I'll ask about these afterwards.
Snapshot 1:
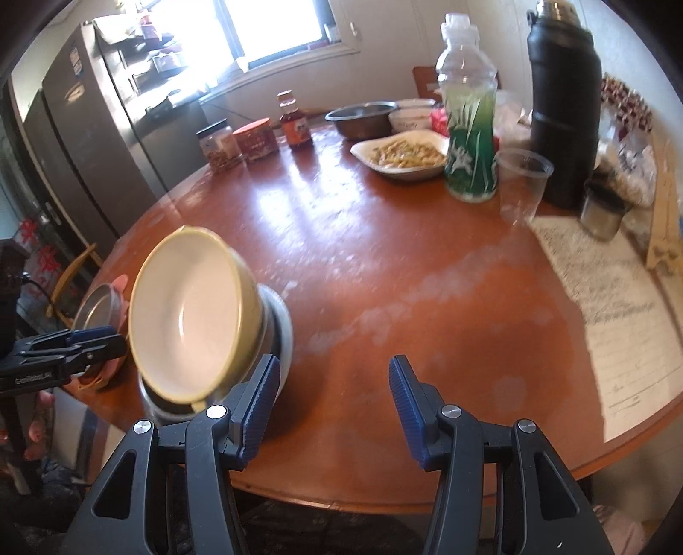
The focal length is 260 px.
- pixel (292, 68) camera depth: 991 millimeters
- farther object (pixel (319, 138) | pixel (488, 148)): pixel (319, 138)
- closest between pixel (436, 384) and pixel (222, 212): pixel (436, 384)
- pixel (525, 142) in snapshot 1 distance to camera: 252 millimeters
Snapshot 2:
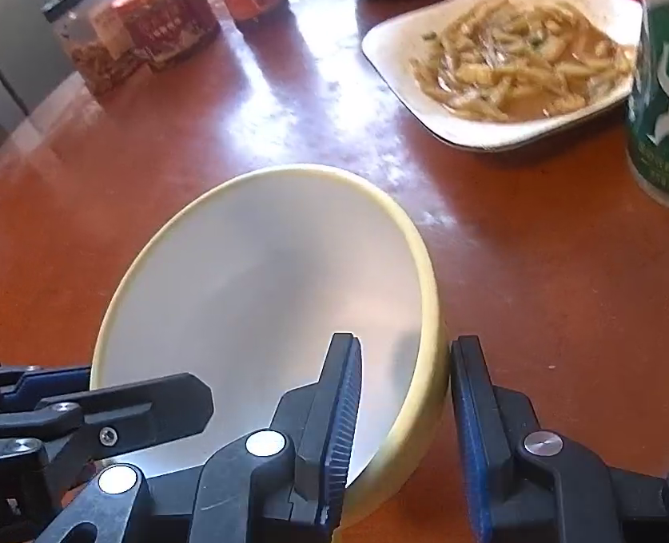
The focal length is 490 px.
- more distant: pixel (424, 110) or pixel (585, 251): pixel (424, 110)
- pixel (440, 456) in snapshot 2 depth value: 165 millimeters
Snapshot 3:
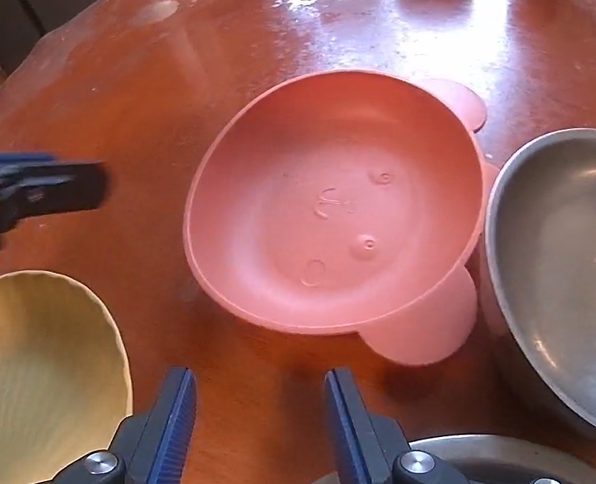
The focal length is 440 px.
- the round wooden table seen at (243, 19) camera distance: 354 millimeters
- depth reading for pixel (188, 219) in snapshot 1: 466 millimeters
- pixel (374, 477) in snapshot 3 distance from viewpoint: 74 millimeters
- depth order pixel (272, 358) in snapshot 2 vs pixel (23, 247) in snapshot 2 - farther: pixel (23, 247) in snapshot 2
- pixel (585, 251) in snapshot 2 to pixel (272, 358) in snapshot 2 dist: 132 millimeters
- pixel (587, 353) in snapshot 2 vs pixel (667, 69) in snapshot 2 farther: pixel (587, 353) in snapshot 2
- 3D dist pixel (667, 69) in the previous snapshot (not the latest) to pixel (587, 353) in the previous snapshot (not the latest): 109 millimeters
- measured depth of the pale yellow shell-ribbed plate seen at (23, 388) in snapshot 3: 180 millimeters
